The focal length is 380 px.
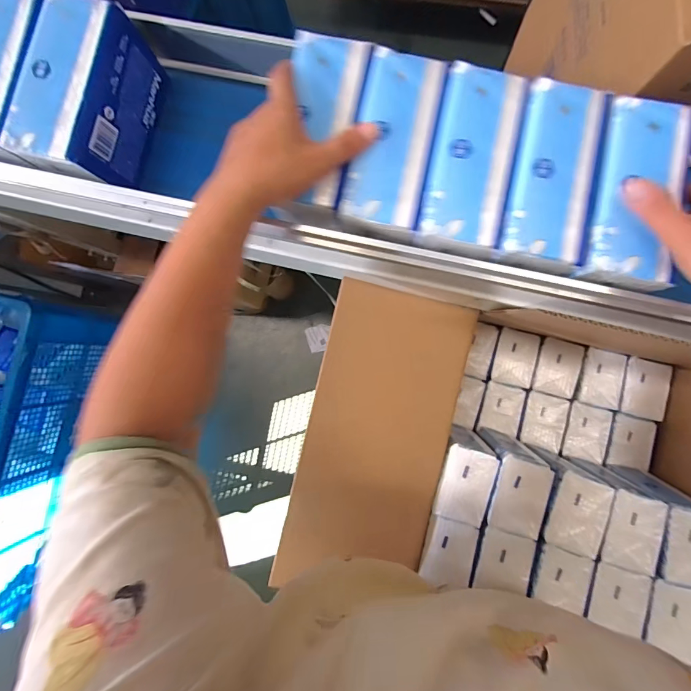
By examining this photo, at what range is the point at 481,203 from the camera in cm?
27.8

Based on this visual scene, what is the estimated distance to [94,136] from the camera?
1.049 ft

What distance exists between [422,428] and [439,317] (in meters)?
0.137

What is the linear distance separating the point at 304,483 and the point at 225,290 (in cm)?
25.8

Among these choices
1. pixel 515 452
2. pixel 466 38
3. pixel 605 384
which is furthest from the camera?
pixel 466 38

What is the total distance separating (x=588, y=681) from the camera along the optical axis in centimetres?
19.8

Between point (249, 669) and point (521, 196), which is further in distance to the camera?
point (521, 196)

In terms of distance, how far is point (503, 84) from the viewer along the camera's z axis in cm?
27.3

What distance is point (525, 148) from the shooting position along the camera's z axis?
0.900 ft

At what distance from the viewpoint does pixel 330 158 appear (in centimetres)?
27.0

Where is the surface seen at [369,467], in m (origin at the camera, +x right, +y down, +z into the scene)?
(0.031, 0.143, 0.460)

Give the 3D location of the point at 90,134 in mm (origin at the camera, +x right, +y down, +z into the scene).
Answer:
(-212, -178, 317)

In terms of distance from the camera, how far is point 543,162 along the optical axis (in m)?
0.269

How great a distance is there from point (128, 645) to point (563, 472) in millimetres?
462

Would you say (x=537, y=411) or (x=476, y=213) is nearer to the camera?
(x=476, y=213)

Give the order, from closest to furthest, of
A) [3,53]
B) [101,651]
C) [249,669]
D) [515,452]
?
[101,651], [249,669], [3,53], [515,452]

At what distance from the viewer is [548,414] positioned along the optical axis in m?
0.587

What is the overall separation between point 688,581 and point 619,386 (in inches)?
9.96

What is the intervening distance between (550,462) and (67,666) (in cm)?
48.9

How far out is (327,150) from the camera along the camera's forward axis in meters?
0.267

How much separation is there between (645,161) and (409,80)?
0.190m

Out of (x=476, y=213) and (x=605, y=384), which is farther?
(x=605, y=384)

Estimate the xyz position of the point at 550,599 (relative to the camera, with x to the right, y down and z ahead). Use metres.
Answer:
(0.245, 0.300, 0.457)
